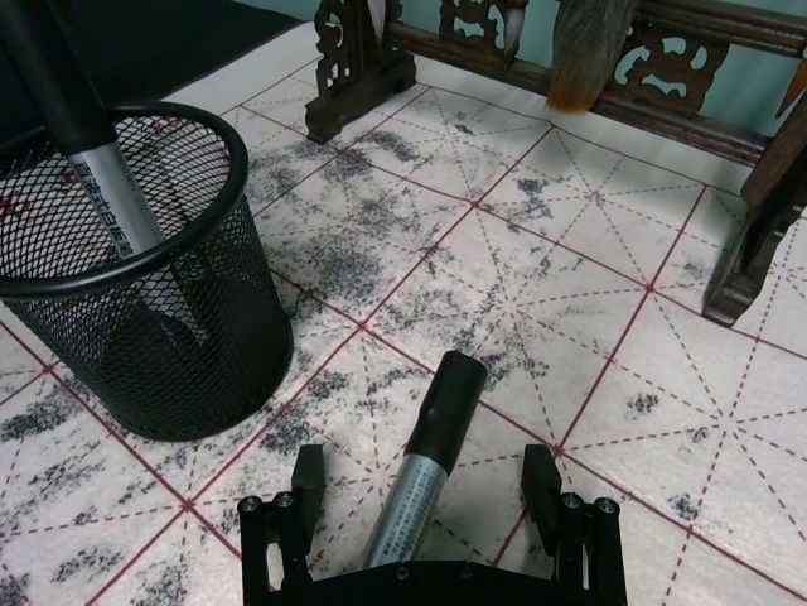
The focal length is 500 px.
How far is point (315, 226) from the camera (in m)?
0.268
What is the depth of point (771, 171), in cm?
20.9
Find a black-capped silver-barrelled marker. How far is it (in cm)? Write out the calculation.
Position in the image: (449, 404)
Edge pixels: (405, 457), (449, 474)
Apparent size = sqrt((449 - 405)^2 + (474 - 457)^2) = 47 px
Actual size ≈ 1.6 cm
Depth = focal length * actual size / apparent size = 500 * 1.6 / 47 = 17.0 cm
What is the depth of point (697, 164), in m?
0.295
